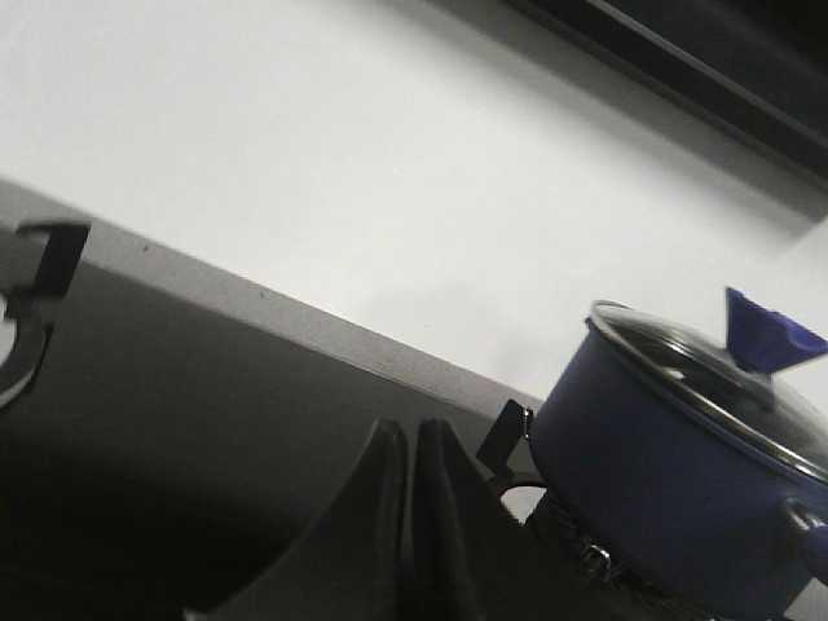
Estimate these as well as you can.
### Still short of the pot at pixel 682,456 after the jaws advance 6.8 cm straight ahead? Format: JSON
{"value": true}

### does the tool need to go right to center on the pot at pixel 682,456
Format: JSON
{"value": true}

